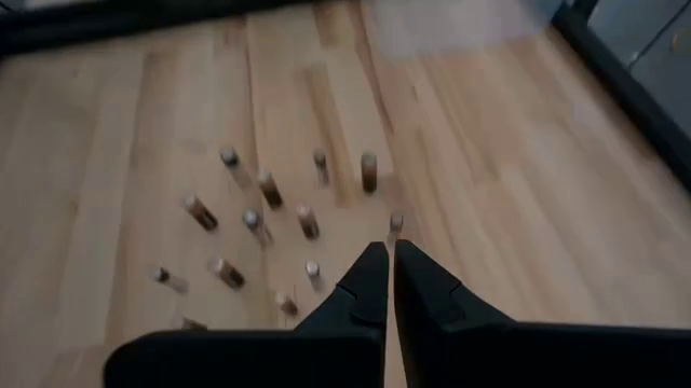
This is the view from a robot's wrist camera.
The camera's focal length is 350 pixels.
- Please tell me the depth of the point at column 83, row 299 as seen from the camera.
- 27.9 centimeters
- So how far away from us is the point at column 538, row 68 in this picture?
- 36.9 centimeters
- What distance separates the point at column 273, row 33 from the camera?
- 41.7 centimeters
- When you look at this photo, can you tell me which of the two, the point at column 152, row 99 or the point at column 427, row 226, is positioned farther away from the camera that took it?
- The point at column 152, row 99
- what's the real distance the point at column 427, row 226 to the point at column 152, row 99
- 31.7 centimeters
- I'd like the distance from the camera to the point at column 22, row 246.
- 30.4 centimeters
